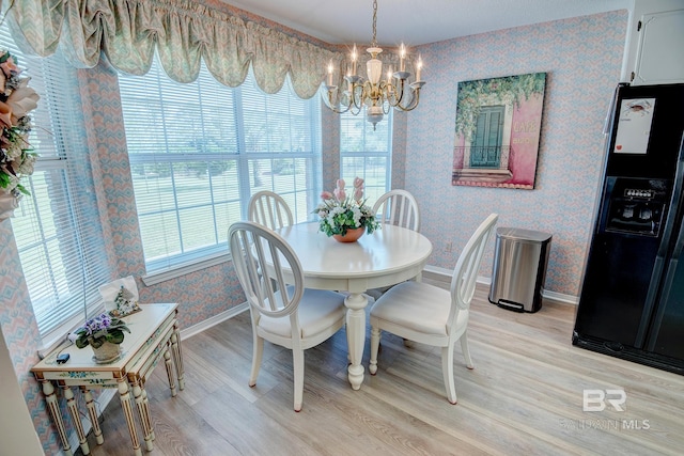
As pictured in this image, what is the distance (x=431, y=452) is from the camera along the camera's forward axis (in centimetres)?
152

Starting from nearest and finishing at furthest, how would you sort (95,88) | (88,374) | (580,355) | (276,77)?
(88,374) < (95,88) < (580,355) < (276,77)

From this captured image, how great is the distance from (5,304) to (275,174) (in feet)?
6.96

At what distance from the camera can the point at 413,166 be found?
368 centimetres

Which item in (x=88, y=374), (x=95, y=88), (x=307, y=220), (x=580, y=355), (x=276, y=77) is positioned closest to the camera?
(x=88, y=374)

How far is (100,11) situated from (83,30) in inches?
5.6

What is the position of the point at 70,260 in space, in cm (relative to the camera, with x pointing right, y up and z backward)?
(-144, -17, -172)

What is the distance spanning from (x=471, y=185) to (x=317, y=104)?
5.85 feet

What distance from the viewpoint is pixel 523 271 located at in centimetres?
276

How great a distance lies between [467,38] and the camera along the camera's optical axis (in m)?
3.12

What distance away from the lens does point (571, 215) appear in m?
2.88

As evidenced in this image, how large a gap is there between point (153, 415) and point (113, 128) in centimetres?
164

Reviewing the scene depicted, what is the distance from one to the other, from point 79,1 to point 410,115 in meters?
2.85

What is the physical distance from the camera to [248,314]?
284 cm

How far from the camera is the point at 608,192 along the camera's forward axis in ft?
6.73

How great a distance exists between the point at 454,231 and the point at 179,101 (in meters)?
2.84

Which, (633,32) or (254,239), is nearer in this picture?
(254,239)

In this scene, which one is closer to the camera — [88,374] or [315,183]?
[88,374]

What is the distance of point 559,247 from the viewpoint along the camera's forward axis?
117 inches

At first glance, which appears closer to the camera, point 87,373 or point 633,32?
point 87,373

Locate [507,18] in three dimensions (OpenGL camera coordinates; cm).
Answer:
(136, 172, -268)

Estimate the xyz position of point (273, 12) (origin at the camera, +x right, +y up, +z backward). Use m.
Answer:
(-0.55, 1.73, -2.61)

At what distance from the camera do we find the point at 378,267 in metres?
1.73
